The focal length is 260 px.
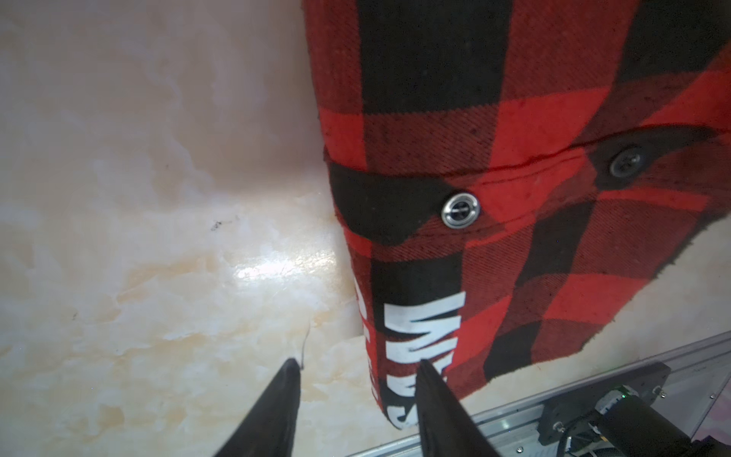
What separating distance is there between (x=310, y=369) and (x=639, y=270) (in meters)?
0.216

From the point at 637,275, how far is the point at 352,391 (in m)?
0.208

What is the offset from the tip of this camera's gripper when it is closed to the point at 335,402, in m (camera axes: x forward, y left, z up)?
(0.128, 0.017, -0.090)

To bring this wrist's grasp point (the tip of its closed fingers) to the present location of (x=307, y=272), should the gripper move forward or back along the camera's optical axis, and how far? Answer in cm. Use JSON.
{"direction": "forward", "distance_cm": 7.9}

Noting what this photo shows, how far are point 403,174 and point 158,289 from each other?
0.527 ft

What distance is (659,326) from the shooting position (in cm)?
31.6

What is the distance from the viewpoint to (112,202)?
133 millimetres

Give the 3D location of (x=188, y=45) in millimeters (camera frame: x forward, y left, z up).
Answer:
(119, 79, 80)

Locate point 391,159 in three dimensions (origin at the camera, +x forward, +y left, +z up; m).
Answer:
(0.077, -0.010, 0.019)

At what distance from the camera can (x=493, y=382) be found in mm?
269

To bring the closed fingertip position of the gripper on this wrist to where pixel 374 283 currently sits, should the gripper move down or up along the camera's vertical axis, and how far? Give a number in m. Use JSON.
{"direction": "up", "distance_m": 0.029}

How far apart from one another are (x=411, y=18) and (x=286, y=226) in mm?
122

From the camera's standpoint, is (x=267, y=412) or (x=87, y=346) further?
(x=87, y=346)

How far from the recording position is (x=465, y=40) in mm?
63

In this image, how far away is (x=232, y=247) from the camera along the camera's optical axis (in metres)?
0.156

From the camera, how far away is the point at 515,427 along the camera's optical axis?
30.9 centimetres

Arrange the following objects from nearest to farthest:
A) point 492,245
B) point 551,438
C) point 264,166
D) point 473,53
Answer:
point 473,53, point 492,245, point 264,166, point 551,438

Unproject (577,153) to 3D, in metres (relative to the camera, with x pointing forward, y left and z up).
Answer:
(0.088, -0.076, 0.024)

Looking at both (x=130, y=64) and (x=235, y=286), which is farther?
(x=235, y=286)

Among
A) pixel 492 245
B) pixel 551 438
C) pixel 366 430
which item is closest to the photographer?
pixel 492 245

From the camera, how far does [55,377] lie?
15.6 centimetres

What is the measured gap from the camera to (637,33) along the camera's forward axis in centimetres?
7.0

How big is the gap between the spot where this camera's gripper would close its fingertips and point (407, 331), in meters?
0.032

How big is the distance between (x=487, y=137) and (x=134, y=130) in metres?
0.157

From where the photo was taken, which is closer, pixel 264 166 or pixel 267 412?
pixel 267 412

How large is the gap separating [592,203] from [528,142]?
0.056 m

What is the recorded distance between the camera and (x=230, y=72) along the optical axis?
0.416ft
